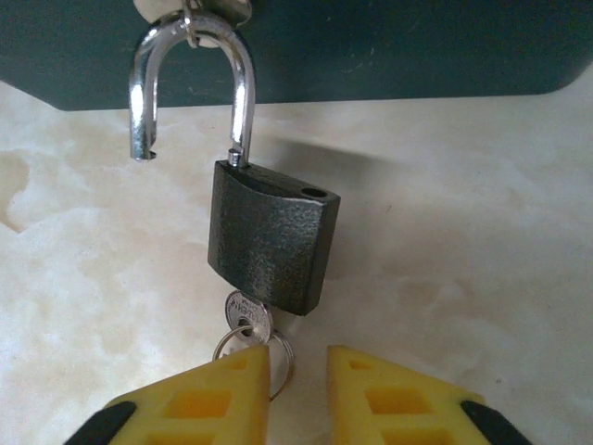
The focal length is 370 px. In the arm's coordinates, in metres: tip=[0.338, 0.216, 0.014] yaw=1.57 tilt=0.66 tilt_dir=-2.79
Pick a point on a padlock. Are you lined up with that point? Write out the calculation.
Padlock: at (272, 220)
Where the gripper would land if lowered straight down: (303, 361)
Gap right in the image ≈ 0.001 m
Gap up in the image ≈ 0.033 m
Image right, in the arm's axes = (cos(yaw), sin(yaw)) = (cos(1.57), sin(1.57)) = (0.001, 1.000)
Image up, in the arm's axes = (-sin(yaw), cos(yaw)) = (-1.000, 0.001)
Move = gap right × image right + gap up × image up = 0.001 × (0.001, 1.000) + 0.033 × (-1.000, 0.001) = (-0.033, 0.001) m
Target = tip + move = (0.338, 0.216) + (-0.033, 0.001) = (0.305, 0.217) m
Length of the move = √((-0.033)² + 0.001²) = 0.033 m
Lined up (within 0.02 m)? 0.033 ≥ 0.02, so no
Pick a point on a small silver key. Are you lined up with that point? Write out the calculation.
Small silver key: at (244, 311)
Where the gripper would land if lowered straight down: (303, 361)
Gap right in the image ≈ -0.016 m
Gap up in the image ≈ 0.013 m
Image right, in the arm's axes = (cos(yaw), sin(yaw)) = (cos(1.57), sin(1.57)) = (0.001, 1.000)
Image up, in the arm's axes = (-sin(yaw), cos(yaw)) = (-1.000, 0.001)
Move = gap right × image right + gap up × image up = -0.016 × (0.001, 1.000) + 0.013 × (-1.000, 0.001) = (-0.013, -0.016) m
Target = tip + move = (0.338, 0.216) + (-0.013, -0.016) = (0.325, 0.200) m
Length of the move = √((-0.013)² + (-0.016)²) = 0.021 m
Lined up (within 0.02 m)? 0.021 ≥ 0.02, so no
